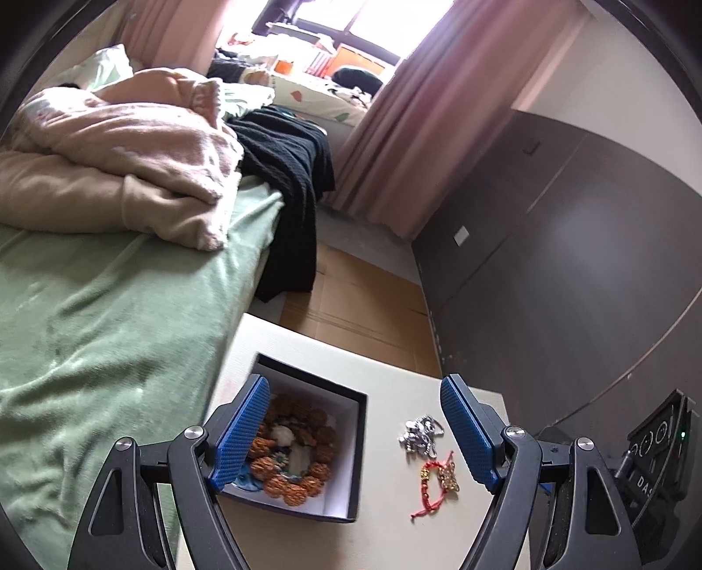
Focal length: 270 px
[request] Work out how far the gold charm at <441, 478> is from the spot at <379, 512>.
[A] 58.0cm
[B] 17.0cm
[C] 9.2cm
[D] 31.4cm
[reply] [C]
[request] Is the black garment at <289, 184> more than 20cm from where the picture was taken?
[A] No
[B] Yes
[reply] [B]
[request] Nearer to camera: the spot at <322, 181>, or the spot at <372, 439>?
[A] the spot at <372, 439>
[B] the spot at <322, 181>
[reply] [A]
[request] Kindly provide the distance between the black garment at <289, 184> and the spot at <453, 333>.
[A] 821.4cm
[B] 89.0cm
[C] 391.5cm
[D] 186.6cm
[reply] [B]
